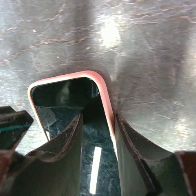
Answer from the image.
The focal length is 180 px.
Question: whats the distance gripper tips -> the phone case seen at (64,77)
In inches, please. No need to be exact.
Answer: 2

